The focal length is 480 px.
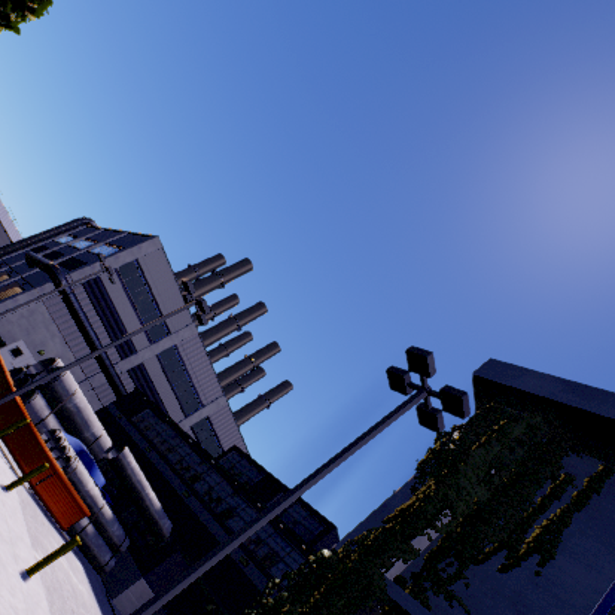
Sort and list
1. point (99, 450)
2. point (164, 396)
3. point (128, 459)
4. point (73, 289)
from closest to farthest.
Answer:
point (128, 459) → point (99, 450) → point (73, 289) → point (164, 396)

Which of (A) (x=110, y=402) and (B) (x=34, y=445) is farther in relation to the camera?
(A) (x=110, y=402)

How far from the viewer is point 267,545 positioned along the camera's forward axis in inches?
799

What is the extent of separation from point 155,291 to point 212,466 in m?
18.7

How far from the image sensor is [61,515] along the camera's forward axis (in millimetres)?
18030

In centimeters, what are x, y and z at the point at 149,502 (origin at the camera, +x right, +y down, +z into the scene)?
(-747, 924, 2135)

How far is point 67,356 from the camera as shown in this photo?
36275 millimetres

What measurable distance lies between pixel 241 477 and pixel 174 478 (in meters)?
4.87

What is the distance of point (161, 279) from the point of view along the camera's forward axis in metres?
40.0

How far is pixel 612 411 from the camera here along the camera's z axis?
878 centimetres

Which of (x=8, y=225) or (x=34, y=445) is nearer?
(x=34, y=445)

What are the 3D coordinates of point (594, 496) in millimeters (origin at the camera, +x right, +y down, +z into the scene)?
(5198, 3467, 8516)

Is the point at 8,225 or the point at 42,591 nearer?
the point at 42,591

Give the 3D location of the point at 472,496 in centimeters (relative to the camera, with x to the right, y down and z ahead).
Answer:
(302, 350, 854)

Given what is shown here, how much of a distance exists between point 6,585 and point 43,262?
31925 millimetres

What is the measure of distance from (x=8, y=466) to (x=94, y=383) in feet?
77.6

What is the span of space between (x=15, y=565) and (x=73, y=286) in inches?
1164

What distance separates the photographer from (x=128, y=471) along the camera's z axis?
20.5 m

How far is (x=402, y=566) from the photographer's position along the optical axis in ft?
26.4

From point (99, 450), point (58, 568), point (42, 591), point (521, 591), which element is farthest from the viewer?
point (99, 450)

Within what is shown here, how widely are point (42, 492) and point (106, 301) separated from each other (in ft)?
72.6

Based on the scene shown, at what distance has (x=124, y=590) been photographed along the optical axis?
19.7 metres

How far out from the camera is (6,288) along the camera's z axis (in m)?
39.0
